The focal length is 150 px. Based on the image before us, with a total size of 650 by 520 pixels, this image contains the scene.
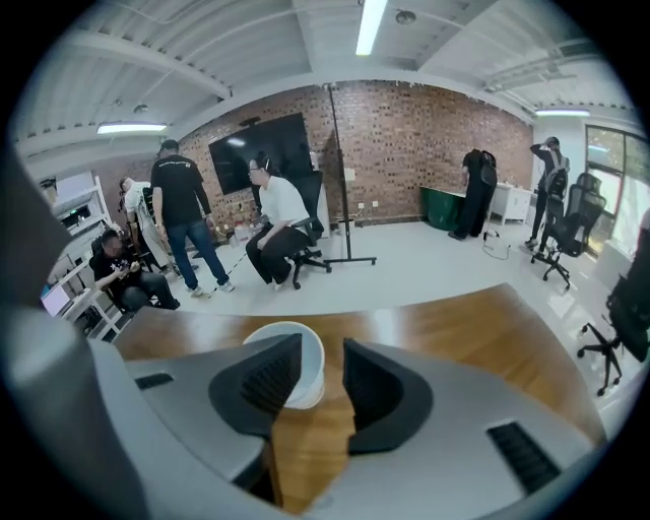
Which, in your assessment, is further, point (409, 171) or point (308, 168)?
point (409, 171)

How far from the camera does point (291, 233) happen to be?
1.214 metres

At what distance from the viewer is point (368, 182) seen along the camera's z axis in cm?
226.5

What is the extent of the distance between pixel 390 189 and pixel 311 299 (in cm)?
214.8

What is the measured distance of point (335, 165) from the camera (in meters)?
2.173

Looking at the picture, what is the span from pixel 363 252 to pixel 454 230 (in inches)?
57.59

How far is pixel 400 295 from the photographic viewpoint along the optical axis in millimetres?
1177

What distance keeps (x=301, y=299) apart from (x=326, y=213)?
4.736 ft

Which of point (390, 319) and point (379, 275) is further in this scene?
point (379, 275)

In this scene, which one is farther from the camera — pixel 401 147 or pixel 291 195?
pixel 401 147

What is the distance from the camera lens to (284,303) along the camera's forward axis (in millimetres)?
1306

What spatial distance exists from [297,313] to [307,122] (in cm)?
259.5

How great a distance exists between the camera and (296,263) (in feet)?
5.162

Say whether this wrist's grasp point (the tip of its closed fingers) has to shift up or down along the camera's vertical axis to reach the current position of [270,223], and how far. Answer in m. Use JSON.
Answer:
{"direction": "up", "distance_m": 0.372}

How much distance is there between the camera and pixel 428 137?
1.799 metres

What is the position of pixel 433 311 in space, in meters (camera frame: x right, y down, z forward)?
(0.170, 0.084, 0.202)

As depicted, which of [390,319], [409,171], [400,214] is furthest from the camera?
[400,214]

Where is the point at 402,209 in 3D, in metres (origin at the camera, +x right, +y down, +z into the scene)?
(1.361, -0.830, 2.420)

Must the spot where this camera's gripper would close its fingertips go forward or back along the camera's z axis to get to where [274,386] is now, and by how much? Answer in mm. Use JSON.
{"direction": "back", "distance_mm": 34}

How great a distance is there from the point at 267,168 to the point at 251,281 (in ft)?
3.997

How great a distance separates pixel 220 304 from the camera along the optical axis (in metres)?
1.385

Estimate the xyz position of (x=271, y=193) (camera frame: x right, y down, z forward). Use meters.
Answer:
(-0.442, -0.542, 1.201)

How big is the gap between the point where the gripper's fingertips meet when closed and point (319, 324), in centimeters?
12.7

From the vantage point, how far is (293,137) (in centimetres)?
139.7

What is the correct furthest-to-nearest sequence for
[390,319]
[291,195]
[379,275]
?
[379,275] > [291,195] > [390,319]

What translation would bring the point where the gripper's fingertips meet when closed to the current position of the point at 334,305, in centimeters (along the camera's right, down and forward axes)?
(9.3, 33.3, 110.0)

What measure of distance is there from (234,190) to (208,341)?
203.1 cm
